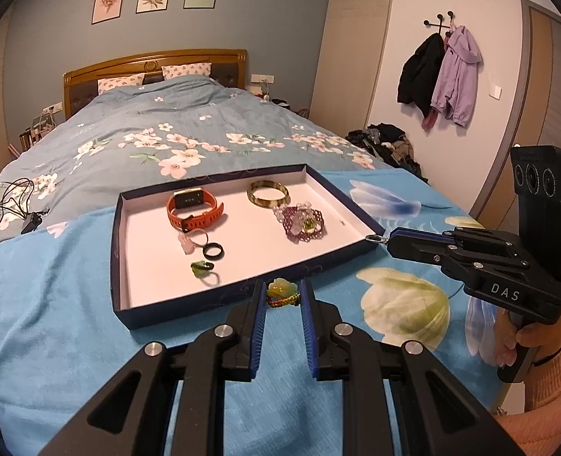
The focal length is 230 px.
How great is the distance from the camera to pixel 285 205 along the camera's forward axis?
32.1cm

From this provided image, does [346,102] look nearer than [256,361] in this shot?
No

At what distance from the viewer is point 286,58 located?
1.988 metres

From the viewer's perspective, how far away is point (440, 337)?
183mm

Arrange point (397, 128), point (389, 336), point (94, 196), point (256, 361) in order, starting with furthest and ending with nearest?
point (397, 128)
point (94, 196)
point (389, 336)
point (256, 361)

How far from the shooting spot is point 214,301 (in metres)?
0.185

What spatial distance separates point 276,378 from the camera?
15.1 centimetres

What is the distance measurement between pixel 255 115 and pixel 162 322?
1.157 m

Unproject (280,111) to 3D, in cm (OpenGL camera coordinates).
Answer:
(0.1, 67.0, -121.8)

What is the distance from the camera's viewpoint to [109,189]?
39.5 cm

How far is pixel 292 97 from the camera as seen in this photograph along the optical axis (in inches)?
91.84

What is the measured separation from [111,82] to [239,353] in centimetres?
221.5

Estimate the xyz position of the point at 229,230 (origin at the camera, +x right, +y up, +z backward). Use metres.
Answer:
(-0.061, -0.002, -0.275)

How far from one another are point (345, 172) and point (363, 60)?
6.371 feet

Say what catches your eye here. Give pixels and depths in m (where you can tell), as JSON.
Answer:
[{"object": "orange watch", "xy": [194, 210]}, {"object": "dark blue tray", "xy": [174, 307], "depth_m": 0.165}, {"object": "pale green flower ring", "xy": [281, 292]}, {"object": "black ring", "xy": [213, 251]}, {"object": "blue floral bedspread", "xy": [53, 278]}, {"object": "gold bangle", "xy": [268, 195]}]

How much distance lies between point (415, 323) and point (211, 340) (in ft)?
0.708

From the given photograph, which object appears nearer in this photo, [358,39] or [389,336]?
[389,336]

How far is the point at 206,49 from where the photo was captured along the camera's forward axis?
157.6 cm
